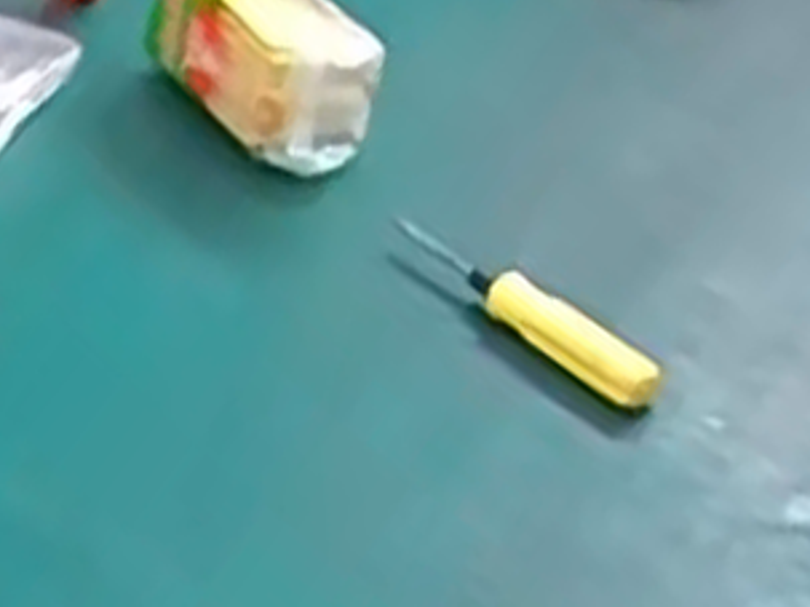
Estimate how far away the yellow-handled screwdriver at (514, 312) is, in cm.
67.1
